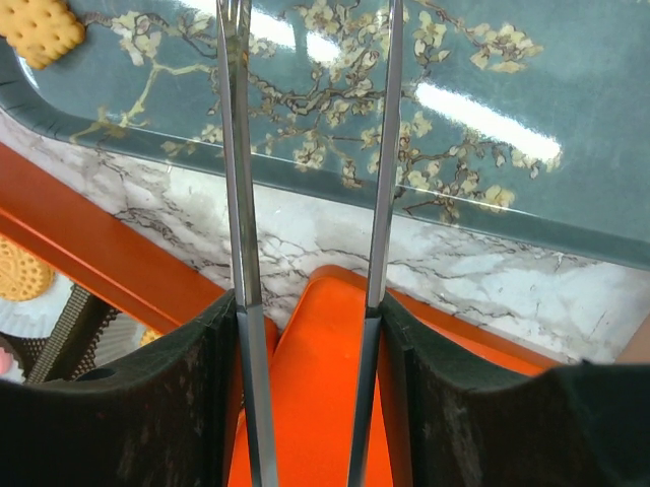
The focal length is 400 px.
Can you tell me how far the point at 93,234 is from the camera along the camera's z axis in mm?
216

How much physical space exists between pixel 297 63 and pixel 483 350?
197 mm

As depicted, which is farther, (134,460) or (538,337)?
(538,337)

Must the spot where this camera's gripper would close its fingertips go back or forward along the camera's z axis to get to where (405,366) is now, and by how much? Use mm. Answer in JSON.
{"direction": "back", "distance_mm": 65}

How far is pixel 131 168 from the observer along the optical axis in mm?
229

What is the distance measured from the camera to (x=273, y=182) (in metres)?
0.20

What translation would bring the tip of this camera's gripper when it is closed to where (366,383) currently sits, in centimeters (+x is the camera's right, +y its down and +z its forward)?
(1.8, 2.5, -2.1)

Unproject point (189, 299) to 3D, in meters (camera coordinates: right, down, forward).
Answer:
(-0.078, 0.030, 0.224)

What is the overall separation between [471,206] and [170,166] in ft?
0.56

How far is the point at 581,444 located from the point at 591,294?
24.3 cm

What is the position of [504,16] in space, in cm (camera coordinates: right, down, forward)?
(8.1, -10.6, 18.1)

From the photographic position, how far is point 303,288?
0.805 ft

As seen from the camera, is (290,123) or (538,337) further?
(538,337)

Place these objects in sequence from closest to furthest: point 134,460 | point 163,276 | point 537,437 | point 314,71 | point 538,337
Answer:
point 537,437
point 134,460
point 314,71
point 163,276
point 538,337

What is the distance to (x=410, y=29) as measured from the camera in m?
0.19

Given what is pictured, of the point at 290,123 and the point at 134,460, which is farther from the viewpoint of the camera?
the point at 290,123

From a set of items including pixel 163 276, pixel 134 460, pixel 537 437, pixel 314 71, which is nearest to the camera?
pixel 537 437

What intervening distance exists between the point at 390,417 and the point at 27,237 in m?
0.19

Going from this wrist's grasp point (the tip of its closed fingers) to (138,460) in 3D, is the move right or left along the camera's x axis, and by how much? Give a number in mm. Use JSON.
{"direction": "left", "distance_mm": 24}

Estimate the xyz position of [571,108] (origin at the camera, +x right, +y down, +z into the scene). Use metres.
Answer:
(0.119, -0.068, 0.193)

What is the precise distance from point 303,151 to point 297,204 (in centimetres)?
3.1

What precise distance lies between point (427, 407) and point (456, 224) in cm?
15.0

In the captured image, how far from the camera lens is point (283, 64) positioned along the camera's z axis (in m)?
0.20

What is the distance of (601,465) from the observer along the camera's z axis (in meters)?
0.03

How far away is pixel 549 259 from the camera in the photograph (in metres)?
0.23

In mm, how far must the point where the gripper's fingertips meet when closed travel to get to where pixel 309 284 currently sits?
81

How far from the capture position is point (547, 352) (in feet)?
0.82
